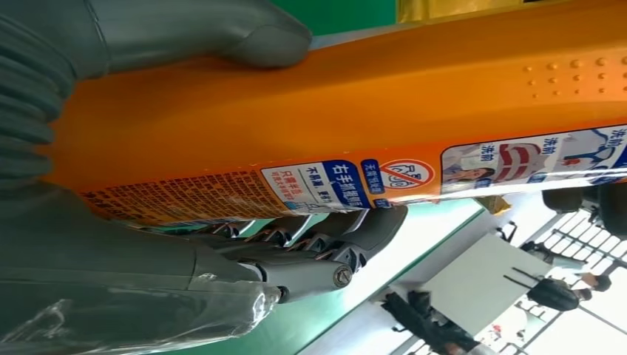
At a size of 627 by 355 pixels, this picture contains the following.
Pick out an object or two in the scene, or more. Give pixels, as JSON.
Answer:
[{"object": "orange bottle", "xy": [355, 125]}, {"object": "label strip", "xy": [415, 173]}]

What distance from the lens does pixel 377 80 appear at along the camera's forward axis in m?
0.088
